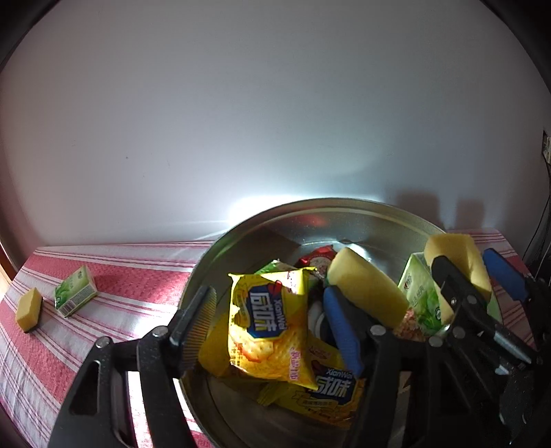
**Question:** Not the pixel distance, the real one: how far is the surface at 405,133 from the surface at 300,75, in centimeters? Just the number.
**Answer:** 13.7

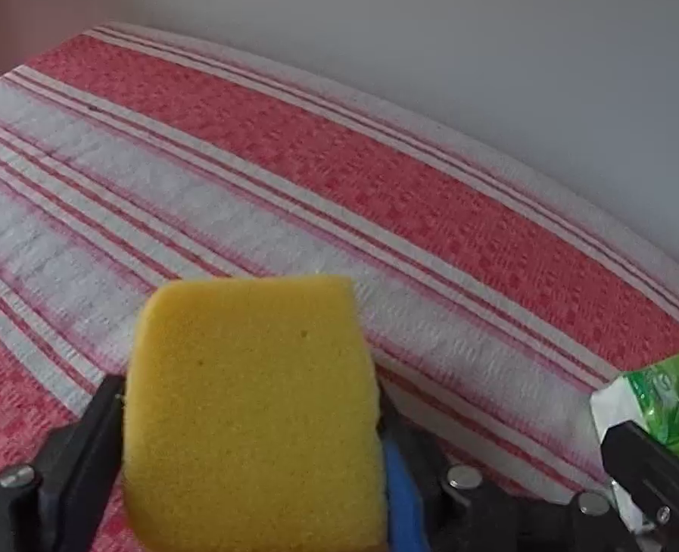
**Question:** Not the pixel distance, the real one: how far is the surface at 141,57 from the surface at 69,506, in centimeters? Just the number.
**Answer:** 25.7

